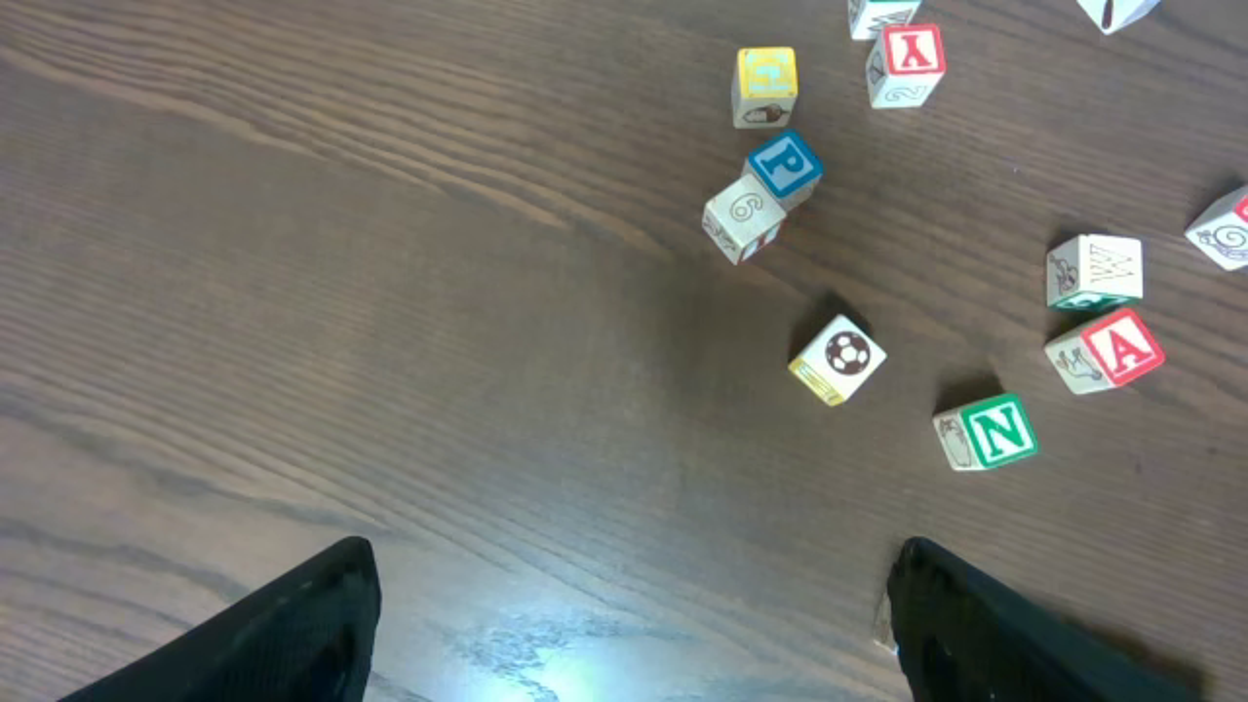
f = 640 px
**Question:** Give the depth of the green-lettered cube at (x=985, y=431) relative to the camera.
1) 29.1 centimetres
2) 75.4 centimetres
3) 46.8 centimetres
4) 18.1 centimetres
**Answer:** 1

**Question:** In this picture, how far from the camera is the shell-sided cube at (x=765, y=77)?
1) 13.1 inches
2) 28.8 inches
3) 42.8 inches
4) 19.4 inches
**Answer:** 1

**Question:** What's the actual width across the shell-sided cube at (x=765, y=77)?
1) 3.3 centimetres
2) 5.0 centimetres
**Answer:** 1

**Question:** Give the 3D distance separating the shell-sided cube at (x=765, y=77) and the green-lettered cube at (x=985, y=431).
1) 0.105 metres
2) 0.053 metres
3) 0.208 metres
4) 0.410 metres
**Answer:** 3

